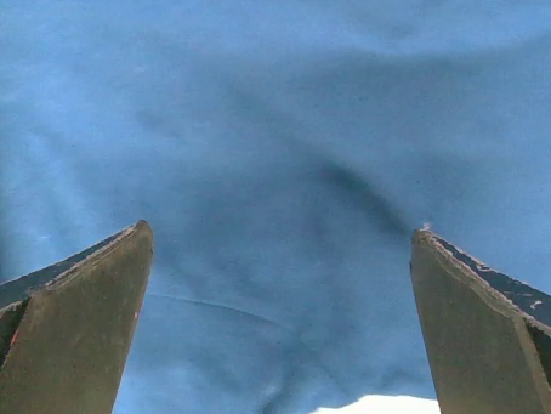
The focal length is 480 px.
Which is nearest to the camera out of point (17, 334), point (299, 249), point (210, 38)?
point (17, 334)

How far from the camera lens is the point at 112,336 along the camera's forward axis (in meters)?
0.123

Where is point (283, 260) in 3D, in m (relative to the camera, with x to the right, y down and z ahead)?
(0.003, 0.022, 0.201)

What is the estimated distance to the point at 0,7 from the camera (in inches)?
6.54

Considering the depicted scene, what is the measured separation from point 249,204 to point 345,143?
0.046m

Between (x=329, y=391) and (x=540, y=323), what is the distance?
158 millimetres

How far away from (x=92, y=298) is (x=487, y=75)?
16.9 cm

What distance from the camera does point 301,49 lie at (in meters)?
0.179

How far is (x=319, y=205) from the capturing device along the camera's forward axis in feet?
0.644

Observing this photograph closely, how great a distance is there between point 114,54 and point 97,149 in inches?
1.43

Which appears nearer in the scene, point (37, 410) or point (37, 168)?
point (37, 410)

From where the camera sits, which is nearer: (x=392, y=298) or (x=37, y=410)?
(x=37, y=410)

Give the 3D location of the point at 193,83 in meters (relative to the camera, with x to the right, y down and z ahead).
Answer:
(-0.031, -0.047, 0.179)

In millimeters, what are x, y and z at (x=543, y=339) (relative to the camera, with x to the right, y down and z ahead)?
(40, 20, 69)

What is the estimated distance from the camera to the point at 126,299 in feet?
0.431

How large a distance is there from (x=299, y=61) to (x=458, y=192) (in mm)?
88

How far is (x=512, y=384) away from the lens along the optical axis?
3.10 inches

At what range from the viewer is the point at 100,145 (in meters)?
0.181

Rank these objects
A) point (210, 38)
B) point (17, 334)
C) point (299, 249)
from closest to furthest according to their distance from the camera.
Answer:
point (17, 334) < point (210, 38) < point (299, 249)

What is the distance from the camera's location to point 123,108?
0.179 meters

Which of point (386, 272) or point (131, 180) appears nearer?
point (131, 180)

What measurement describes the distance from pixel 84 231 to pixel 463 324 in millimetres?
145

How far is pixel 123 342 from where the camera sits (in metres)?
0.131
